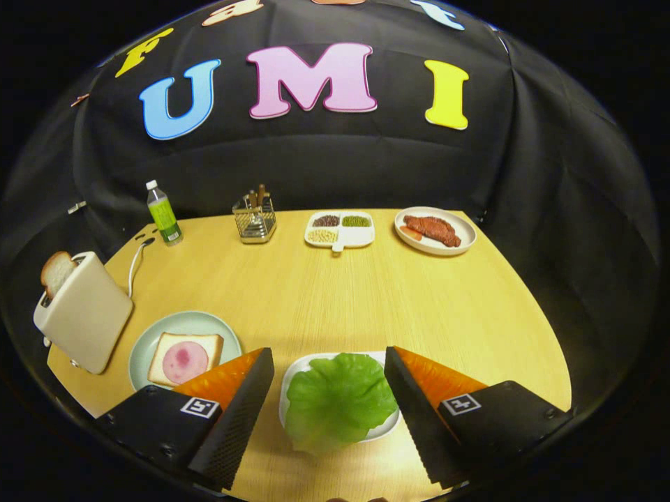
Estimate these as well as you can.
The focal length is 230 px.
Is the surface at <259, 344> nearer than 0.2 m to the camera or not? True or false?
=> False
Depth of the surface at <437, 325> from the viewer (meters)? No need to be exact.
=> 0.30 m
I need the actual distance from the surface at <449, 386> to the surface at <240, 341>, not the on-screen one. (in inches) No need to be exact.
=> 12 in
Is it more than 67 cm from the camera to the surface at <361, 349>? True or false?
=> False
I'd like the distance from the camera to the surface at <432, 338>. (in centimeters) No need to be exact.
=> 28 cm
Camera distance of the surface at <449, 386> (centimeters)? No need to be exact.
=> 8 cm
